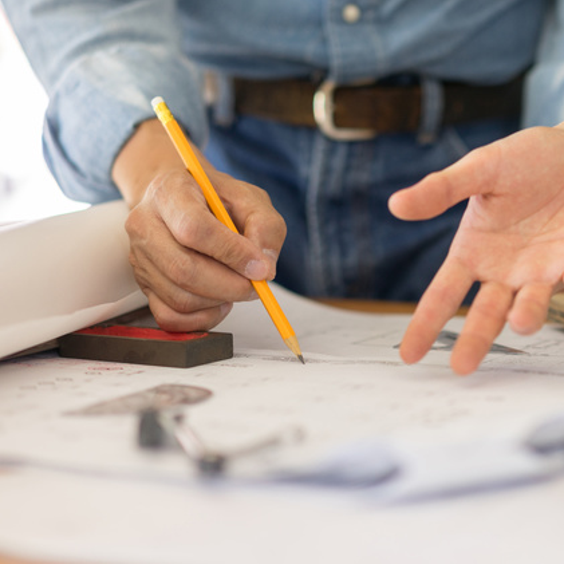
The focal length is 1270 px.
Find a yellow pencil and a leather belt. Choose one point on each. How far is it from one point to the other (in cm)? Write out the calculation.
Yellow pencil: pixel (225, 219), depth ≈ 73.1 cm
Leather belt: pixel (370, 103), depth ≈ 103.8 cm
Offset across the image ≈ 11.2 cm
Depth offset = 103.8 − 73.1 = 30.7 cm
Straight-line distance = √(offset across the image² + depth offset²) = √(11.2² + 30.7²) = 32.7 cm
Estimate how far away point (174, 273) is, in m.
0.712
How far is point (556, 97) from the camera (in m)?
1.059
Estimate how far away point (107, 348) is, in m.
0.702
